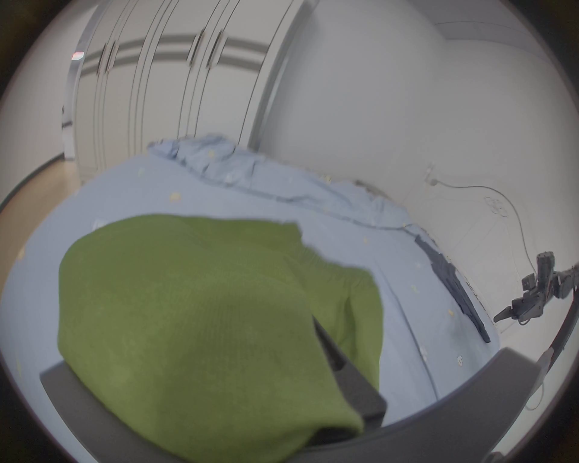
depth of the surface at (425,156)
A. 1149 millimeters
B. 1981 millimeters
-> A
camera to the surface at (371,247) distance pls
A. 511 millimeters
B. 131 millimeters
C. 258 millimeters
D. 1012 millimeters
-> A
Range to the surface at (306,162)?
A. 2665 millimeters
B. 1520 millimeters
-> B
Which one is deeper in the image, the surface at (267,109) or the surface at (252,100)?
A. the surface at (267,109)
B. the surface at (252,100)
-> A
So how far away from us is the surface at (406,292) in this picture?
A. 374 millimeters
B. 614 millimeters
-> A
Depth reading at the surface at (322,246)?
A. 795 millimeters
B. 3059 millimeters
C. 405 millimeters
D. 1559 millimeters
-> C
